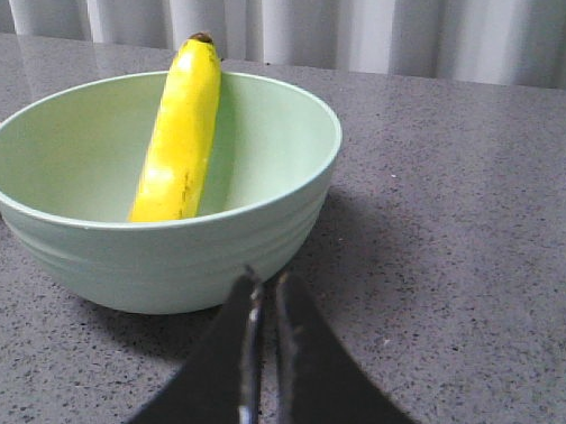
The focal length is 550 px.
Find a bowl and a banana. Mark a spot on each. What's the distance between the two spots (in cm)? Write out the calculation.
Bowl: at (62, 160), depth ≈ 35.9 cm
Banana: at (170, 191), depth ≈ 33.4 cm
Gap in the image plane ≈ 7.6 cm
Depth gap = 35.9 − 33.4 = 2.5 cm
Total distance = √(gap in the image plane² + depth gap²) = √(7.6² + 2.5²) = 8.0 cm
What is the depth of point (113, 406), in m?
0.261
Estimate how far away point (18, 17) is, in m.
0.851
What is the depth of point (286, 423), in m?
0.069
